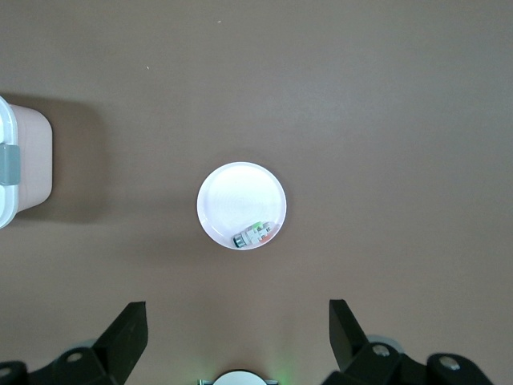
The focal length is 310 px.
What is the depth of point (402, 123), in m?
0.630
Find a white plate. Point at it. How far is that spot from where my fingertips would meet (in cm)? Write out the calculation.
Where the fingertips would meet: at (237, 306), depth: about 16.4 cm
White plate: at (228, 192), depth: about 65.1 cm
Forward = object depth - fingertip depth = 65.1 - 16.4 = 48.7 cm
Right of the fingertips: about -5.1 cm
Down from the fingertips: about -6.2 cm
Total distance = sqrt(forward^2 + right^2 + down^2) = sqrt(48.7^2 + (-5.1)^2 + (-6.2)^2) = 49.4 cm
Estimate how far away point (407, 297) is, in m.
0.686
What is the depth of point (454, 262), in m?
0.673
